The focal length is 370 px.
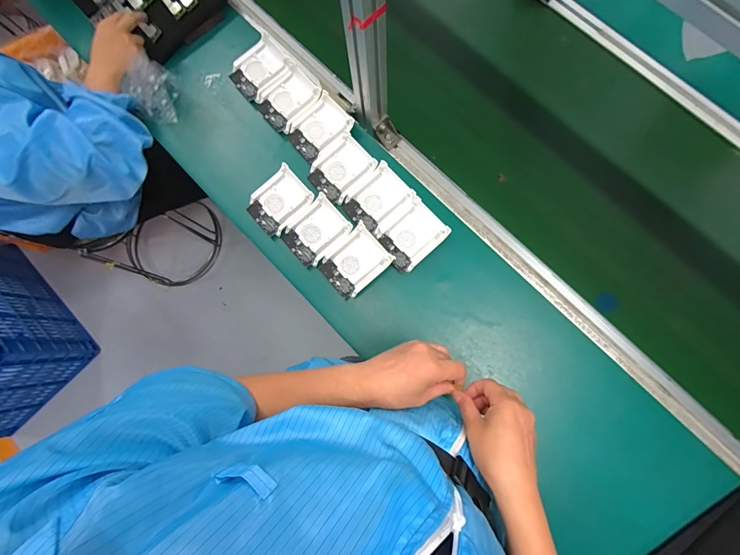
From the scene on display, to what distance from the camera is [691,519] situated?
59.1 cm

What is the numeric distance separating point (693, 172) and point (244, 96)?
0.918 metres

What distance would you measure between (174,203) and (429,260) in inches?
31.81

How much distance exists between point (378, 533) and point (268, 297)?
1300 mm

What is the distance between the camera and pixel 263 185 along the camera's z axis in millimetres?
708

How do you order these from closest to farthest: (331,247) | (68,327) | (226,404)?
(226,404), (331,247), (68,327)

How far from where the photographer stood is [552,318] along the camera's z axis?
0.642 m

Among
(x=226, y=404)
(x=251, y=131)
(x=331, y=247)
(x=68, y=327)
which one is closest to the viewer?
(x=226, y=404)

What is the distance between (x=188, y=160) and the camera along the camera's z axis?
2.455ft

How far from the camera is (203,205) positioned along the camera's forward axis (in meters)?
1.466

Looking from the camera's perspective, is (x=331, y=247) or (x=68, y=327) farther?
(x=68, y=327)

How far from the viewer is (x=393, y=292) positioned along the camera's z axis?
0.668 metres

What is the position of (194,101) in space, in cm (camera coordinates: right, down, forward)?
(-36.8, -36.9, 78.4)

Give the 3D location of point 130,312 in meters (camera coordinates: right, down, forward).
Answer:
(-0.980, 0.144, 1.530)

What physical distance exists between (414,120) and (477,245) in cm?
32.3

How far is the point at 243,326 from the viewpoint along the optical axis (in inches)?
58.16

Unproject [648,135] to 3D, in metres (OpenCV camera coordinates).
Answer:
(0.550, -0.280, 0.740)

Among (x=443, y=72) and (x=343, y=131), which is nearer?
(x=343, y=131)

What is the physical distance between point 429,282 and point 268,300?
37.06 inches

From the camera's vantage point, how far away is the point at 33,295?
1.490 m

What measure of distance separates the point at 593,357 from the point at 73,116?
103.2 centimetres

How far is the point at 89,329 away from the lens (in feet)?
5.058

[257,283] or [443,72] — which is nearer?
[443,72]
